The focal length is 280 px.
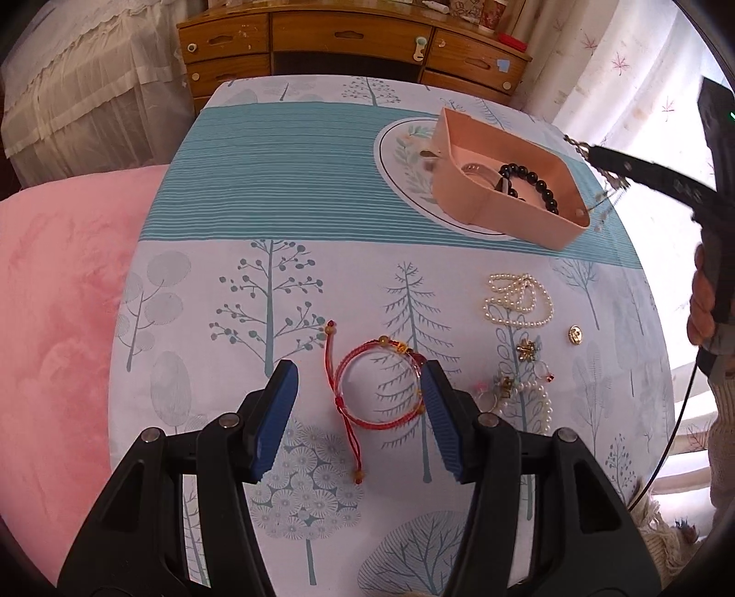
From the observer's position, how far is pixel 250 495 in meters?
0.14

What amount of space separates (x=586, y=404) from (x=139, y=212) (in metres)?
0.65

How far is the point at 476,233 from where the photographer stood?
0.813 ft

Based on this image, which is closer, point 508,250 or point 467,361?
point 467,361

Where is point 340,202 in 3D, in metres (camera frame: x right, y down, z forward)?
(-0.018, -0.077, 0.242)

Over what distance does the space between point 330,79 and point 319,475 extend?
0.50m

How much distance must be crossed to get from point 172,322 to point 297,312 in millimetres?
100

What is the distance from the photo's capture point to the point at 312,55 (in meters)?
0.68

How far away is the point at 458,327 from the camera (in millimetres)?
204

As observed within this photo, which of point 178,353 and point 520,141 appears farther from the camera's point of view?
point 520,141

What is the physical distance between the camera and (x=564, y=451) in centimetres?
5.5

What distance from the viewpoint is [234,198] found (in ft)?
0.76

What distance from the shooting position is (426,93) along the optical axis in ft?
1.22

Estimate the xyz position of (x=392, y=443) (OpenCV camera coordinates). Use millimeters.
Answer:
(21, 101, 164)

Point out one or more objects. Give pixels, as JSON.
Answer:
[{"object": "red bracelet", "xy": [377, 391]}]

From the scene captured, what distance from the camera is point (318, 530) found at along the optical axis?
0.13m

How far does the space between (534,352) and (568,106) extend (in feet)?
2.41

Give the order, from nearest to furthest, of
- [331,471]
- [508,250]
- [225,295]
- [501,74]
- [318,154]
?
[331,471], [225,295], [508,250], [318,154], [501,74]
